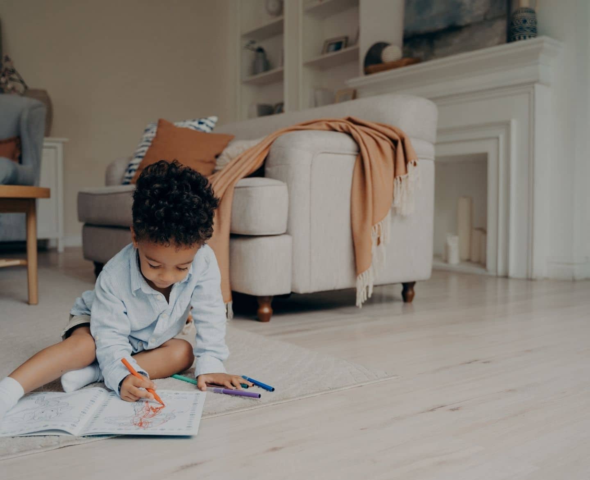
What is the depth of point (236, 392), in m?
1.147
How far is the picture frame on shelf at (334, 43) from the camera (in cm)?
476.2
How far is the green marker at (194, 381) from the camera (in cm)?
123.2
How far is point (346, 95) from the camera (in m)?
4.488
